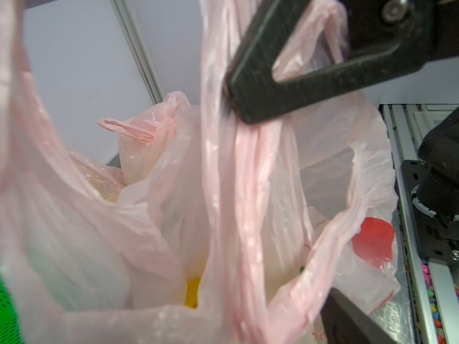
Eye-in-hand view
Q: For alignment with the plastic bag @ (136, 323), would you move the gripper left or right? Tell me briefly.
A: Aligning the TCP with the plastic bag @ (136, 323) requires a shift to the left.
